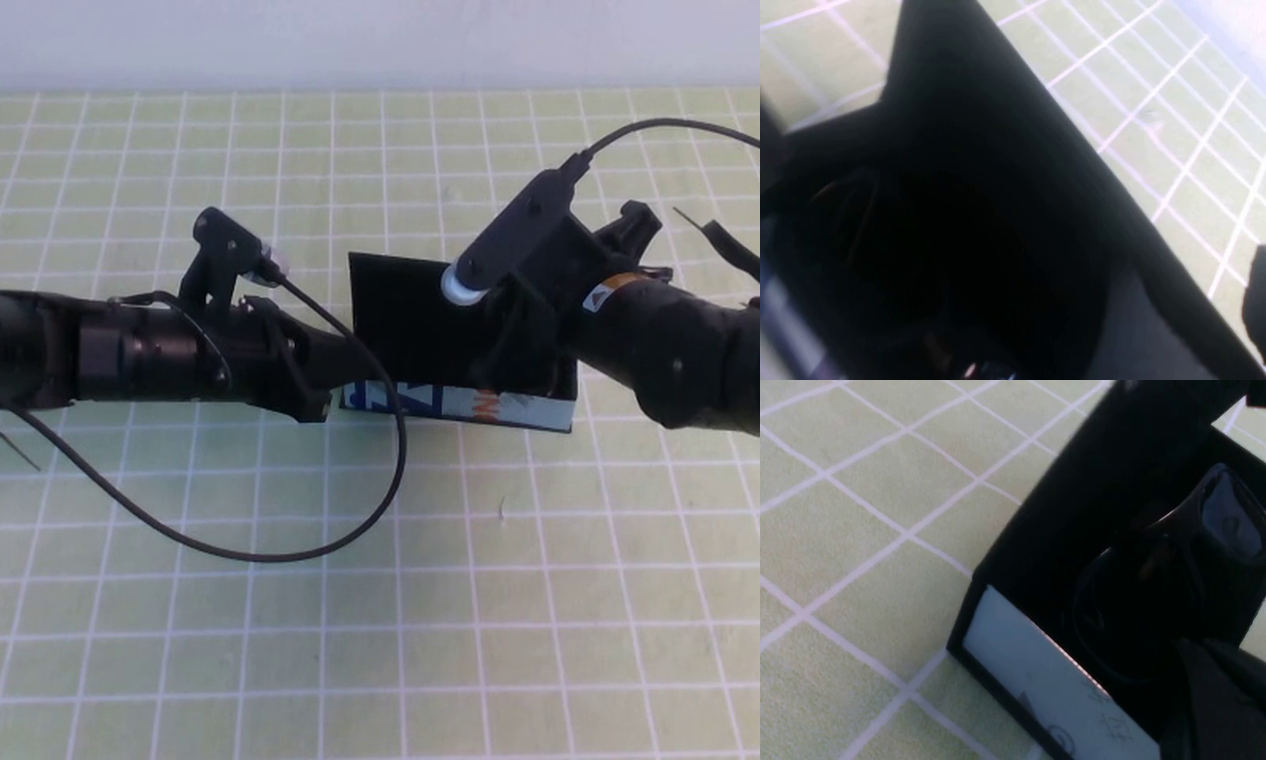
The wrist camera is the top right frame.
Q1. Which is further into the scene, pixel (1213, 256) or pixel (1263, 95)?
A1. Pixel (1263, 95).

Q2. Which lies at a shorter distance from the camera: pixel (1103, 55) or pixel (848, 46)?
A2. Pixel (848, 46).

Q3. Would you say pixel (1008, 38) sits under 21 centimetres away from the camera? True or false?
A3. False.

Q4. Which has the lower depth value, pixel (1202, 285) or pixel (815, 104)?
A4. Pixel (815, 104).

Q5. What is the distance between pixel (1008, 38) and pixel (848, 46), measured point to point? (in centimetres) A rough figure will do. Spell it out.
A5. Ten centimetres.

